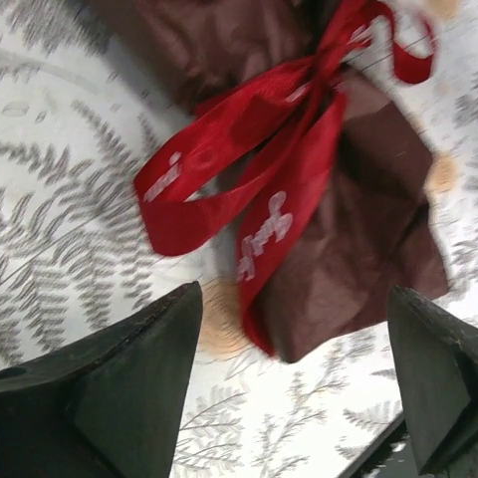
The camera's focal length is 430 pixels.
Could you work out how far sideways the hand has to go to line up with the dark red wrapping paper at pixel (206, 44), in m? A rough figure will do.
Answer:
0.04 m left
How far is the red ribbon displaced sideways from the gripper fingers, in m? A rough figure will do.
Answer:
0.01 m left
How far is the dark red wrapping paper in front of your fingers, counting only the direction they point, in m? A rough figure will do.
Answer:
approximately 0.09 m
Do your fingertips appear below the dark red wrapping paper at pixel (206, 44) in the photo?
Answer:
yes
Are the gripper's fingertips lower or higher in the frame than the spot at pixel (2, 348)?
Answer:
higher
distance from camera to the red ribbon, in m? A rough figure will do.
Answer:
approximately 0.19 m
